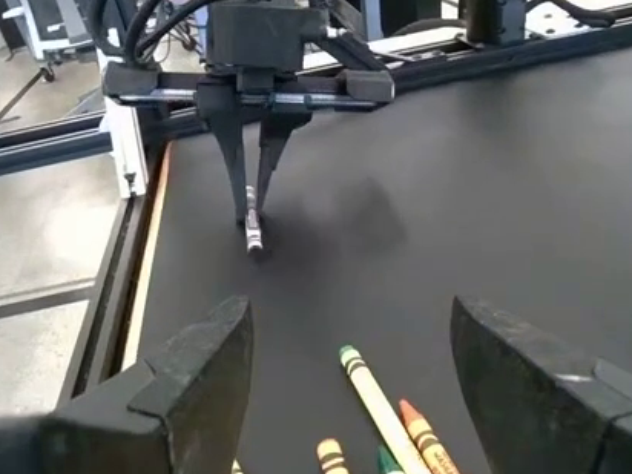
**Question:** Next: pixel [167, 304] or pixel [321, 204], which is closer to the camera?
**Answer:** Pixel [167, 304].

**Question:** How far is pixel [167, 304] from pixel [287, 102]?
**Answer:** Approximately 0.144 m.

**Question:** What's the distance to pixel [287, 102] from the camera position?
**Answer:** Approximately 0.317 m.

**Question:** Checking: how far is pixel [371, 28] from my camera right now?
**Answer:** Approximately 1.707 m.

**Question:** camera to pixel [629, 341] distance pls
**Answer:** Approximately 0.220 m.

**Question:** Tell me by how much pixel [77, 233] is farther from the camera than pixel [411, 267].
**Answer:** Approximately 1.721 m.

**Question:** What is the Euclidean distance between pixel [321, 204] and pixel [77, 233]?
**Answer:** Approximately 1.911 m.

